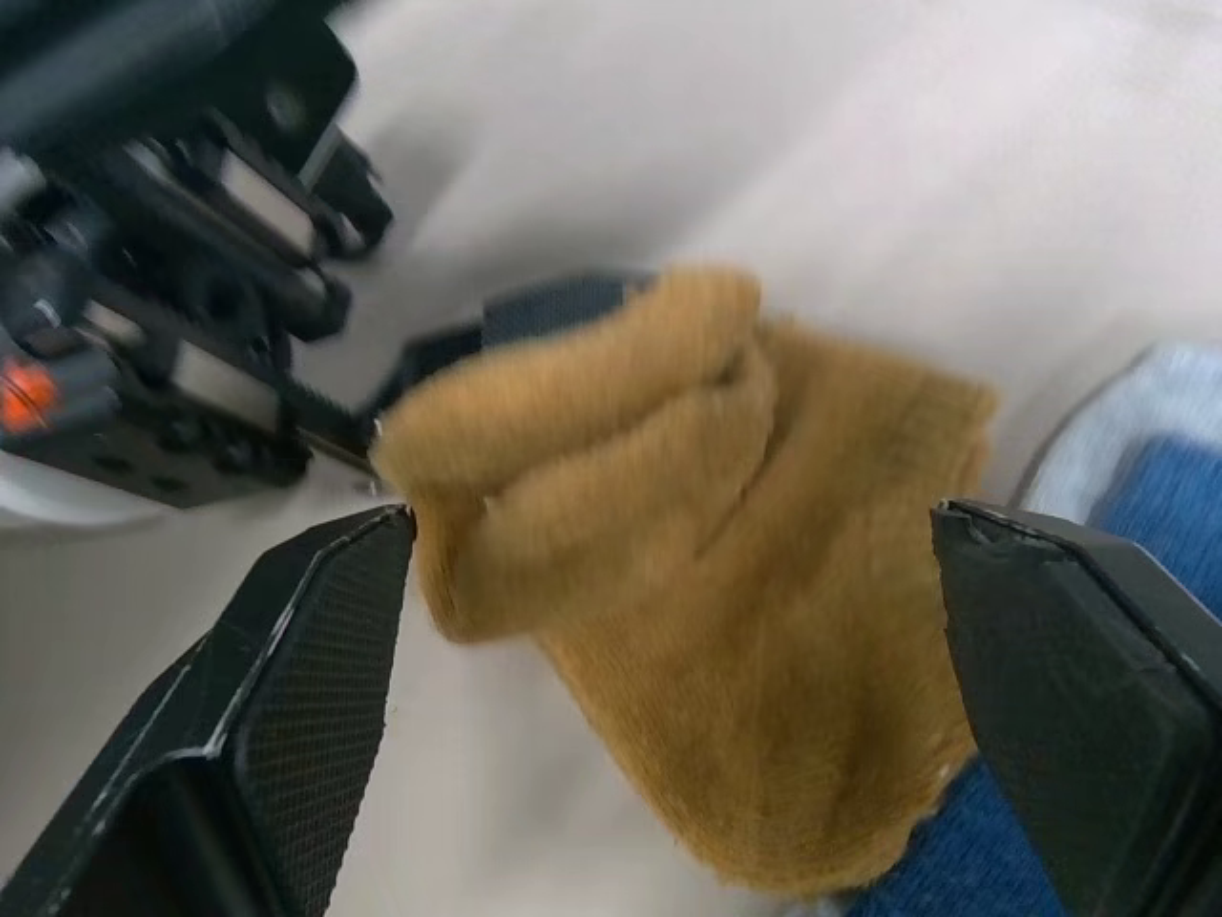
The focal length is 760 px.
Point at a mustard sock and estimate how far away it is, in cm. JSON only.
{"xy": [743, 631], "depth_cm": 12.6}
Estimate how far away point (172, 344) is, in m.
0.118
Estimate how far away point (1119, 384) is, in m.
0.153
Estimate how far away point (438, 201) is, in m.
0.241
